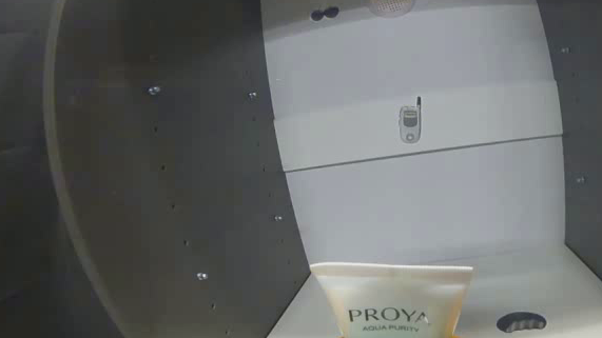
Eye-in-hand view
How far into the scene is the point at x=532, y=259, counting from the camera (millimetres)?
319 millimetres
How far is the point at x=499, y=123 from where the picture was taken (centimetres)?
33.4 centimetres
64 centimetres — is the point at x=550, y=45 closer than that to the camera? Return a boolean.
true
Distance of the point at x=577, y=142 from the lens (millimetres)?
269 millimetres
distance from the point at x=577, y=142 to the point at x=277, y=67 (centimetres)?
36.2 centimetres
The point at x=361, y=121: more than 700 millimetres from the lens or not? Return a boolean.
false
